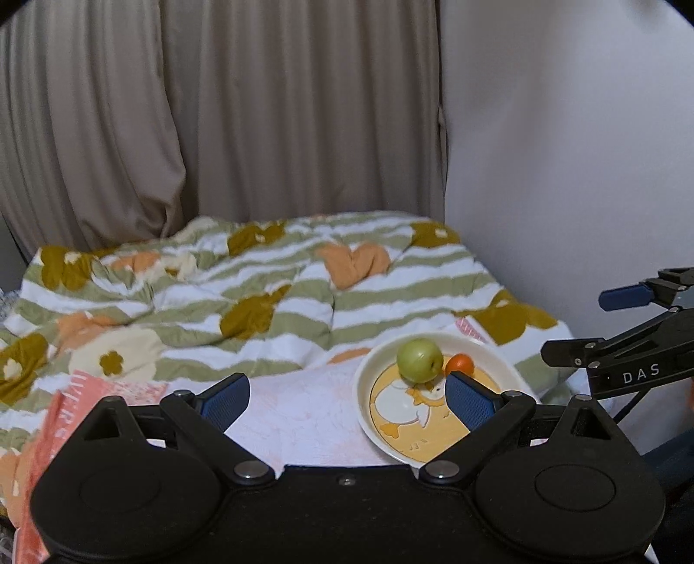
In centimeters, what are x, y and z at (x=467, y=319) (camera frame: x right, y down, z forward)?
(19.1, 2.7, 49.0)

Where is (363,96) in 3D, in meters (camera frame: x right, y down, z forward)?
(0.067, -0.854, 1.151)

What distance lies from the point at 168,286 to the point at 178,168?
0.515m

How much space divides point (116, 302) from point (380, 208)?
120.4 centimetres

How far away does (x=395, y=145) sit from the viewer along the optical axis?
1.330 metres

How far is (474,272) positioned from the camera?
89.8 cm

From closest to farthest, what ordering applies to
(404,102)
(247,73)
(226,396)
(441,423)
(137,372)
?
(226,396), (441,423), (137,372), (247,73), (404,102)

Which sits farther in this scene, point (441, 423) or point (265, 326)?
point (265, 326)

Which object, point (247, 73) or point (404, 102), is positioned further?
point (404, 102)

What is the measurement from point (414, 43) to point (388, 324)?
1.193 metres

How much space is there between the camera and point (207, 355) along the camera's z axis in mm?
695

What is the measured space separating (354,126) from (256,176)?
47.3 cm

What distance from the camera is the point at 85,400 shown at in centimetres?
34.9

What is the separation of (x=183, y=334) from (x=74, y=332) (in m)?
0.382

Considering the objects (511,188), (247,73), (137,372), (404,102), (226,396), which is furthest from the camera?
(404,102)

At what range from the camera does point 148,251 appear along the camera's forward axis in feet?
3.382

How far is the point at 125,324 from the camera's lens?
0.774 metres

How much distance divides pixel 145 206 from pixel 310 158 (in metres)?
0.735

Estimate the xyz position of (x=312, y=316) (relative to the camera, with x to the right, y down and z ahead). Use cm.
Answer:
(-7.9, 3.3, 74.8)

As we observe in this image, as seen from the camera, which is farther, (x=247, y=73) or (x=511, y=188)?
(x=247, y=73)

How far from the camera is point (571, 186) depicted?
674mm

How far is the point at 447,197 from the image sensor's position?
133.7 cm

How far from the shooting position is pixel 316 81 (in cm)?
107.5
